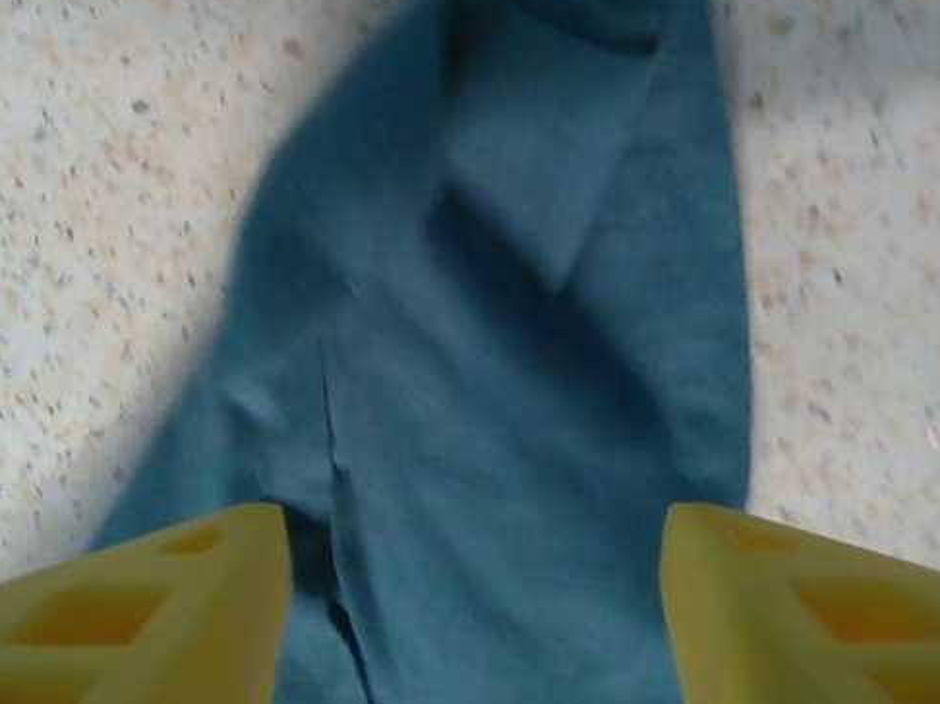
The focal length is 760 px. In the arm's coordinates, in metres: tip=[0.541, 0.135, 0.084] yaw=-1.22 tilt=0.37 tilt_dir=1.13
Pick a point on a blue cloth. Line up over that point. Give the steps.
Blue cloth: at (474, 366)
Where the gripper would land: (552, 377)
Gap right in the picture ≈ -0.015 m
Gap up in the picture ≈ 0.001 m
Picture right, in the arm's axes = (cos(yaw), sin(yaw)) = (cos(-1.22), sin(-1.22)) = (0.344, -0.939)
Picture up, in the arm's axes = (-sin(yaw), cos(yaw)) = (0.939, 0.344)
Move = gap right × picture right + gap up × picture up = -0.015 × (0.344, -0.939) + 0.001 × (0.939, 0.344) = (-0.004, 0.014) m
Target = tip + move = (0.541, 0.135) + (-0.004, 0.014) = (0.537, 0.149) m
Distance to move = √((-0.004)² + 0.014²) = 0.015 m
Lined up before the move (within 0.02 m)? 0.015 < 0.02, so yes
